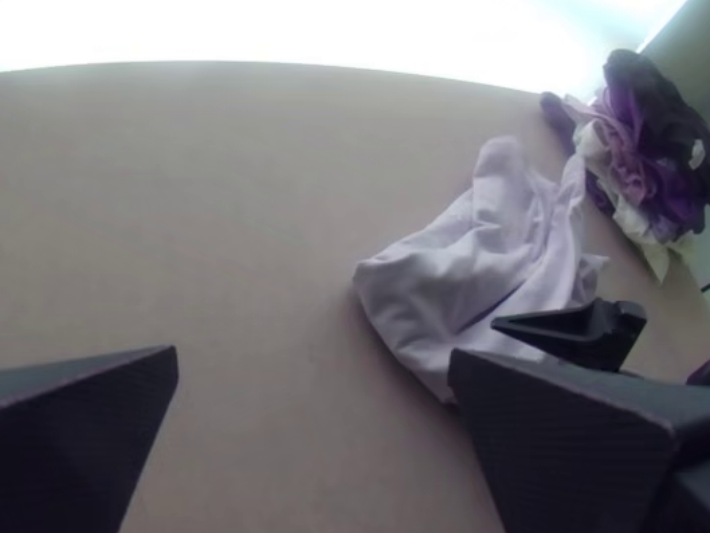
Between the point at (x=553, y=169) and the point at (x=317, y=392), the nearer to the camera turns out to be the point at (x=317, y=392).
A string stretched from the point at (x=47, y=309) to the point at (x=553, y=169) would measure 24.9 in.
The distance from the camera to the point at (x=435, y=30) exceeds that to the point at (x=373, y=266) by 14.1 in.
